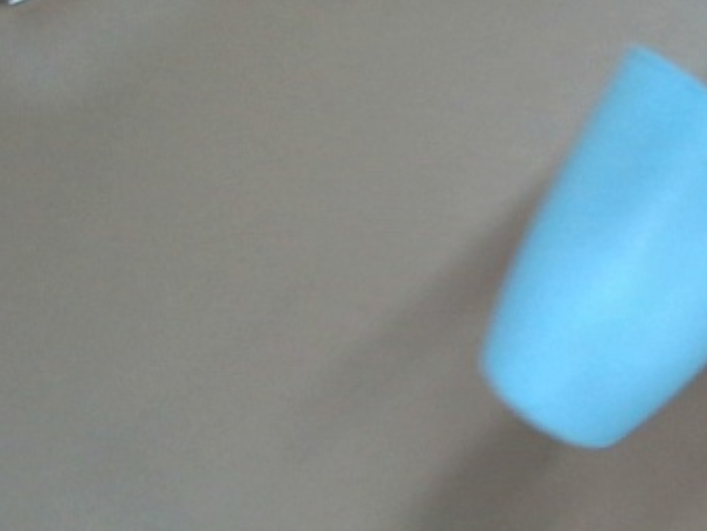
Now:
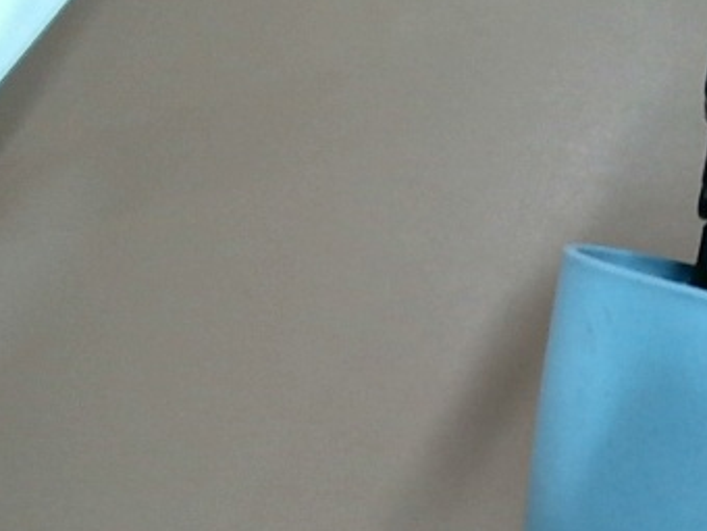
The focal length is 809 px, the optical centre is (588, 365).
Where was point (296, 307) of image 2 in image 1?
[370, 130]
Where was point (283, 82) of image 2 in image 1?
out of view
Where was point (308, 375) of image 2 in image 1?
[364, 194]
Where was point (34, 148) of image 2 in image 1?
out of view
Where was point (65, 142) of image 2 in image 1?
out of view
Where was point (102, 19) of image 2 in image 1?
out of view
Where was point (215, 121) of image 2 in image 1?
out of view
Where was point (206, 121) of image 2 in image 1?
out of view
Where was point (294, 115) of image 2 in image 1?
out of view
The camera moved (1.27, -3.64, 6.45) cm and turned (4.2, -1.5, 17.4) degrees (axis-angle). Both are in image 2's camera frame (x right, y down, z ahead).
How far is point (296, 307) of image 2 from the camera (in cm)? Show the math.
Match in image 1: (370, 130)
Lens distortion: small
With the camera's turn undone = (370, 130) rotated by (-4.2, 1.5, -17.4) degrees = (345, 264)
Shift in x = 345 - 296 = 49 px
Pixels from centre = 345 - 588 = -243 px
Depth = (focal length * move right - pixels from centre * move ahead) / shift = (809 * 1.27 - (-243) * 6.45) / 49 = (1027.43 - (-1567.35)) / 49 = 2594.78 / 49 = 53.0 cm
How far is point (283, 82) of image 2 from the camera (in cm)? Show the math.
Match in image 1: out of view, so can't triangulate
Estimated depth: about 55.9 cm
